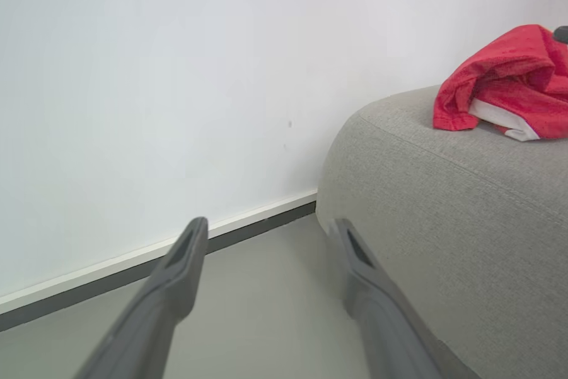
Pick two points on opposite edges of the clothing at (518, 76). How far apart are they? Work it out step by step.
Physical size ≈ 13.5 cm
Endpoints: (518, 26), (518, 139)
Apparent size = 139 - 26 = 113 px
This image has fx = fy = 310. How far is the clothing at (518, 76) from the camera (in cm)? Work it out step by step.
Distance = focal length * physical size / apparent size = 310 * 13.5 / 113 = 37.0 cm
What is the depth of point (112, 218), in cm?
51.1
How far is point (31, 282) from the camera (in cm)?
49.2
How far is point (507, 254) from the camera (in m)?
0.321
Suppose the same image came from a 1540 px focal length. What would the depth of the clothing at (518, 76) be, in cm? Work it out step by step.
Distance = focal length * physical size / apparent size = 1540 * 13.5 / 113 = 184.0 cm
